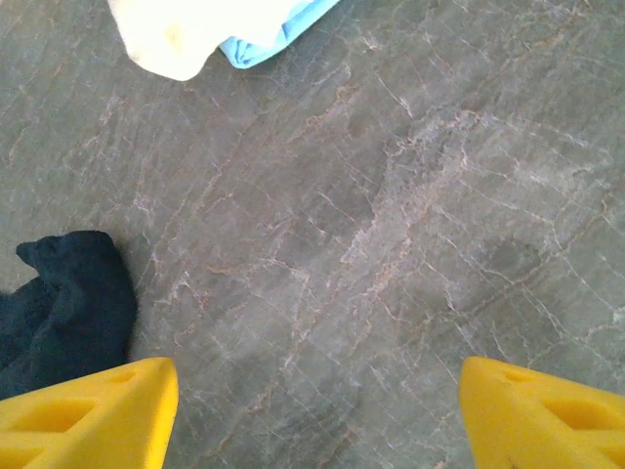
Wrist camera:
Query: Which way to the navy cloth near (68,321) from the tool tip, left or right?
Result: left
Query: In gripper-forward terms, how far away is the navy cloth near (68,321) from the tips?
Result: ~13.0 cm
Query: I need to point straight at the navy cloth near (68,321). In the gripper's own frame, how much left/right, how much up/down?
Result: left: 16.4 cm, then down: 9.0 cm
